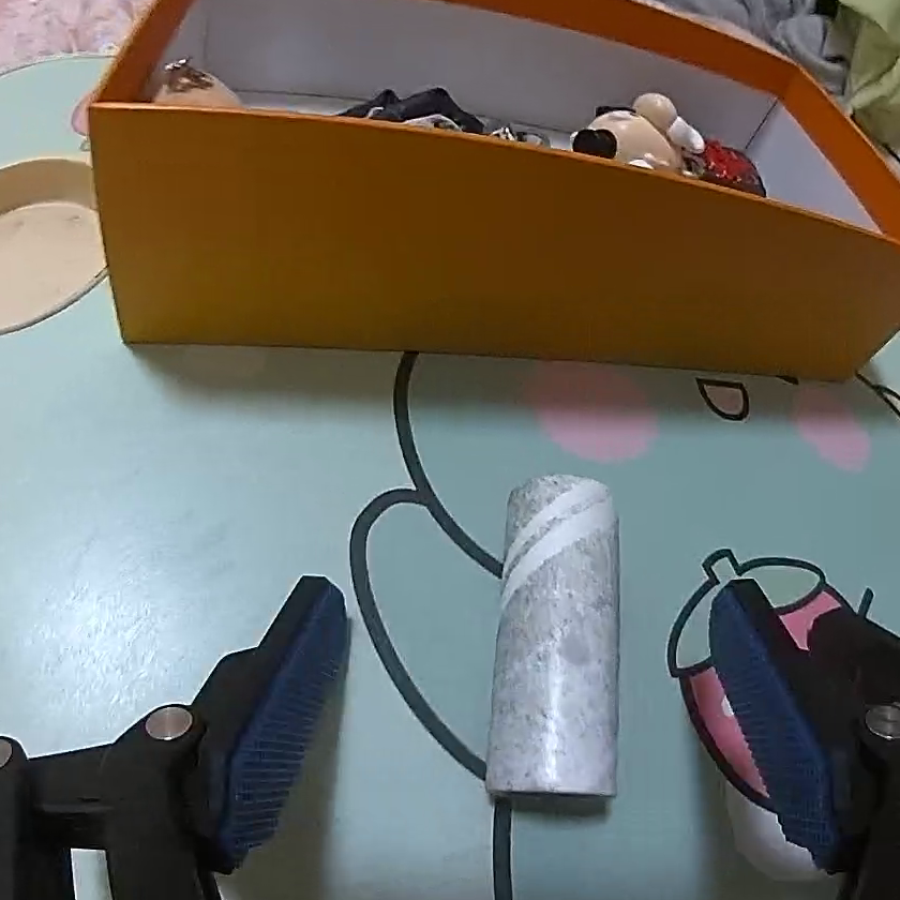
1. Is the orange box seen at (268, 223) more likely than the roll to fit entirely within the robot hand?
No.
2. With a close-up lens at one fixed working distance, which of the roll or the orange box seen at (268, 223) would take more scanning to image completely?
The orange box.
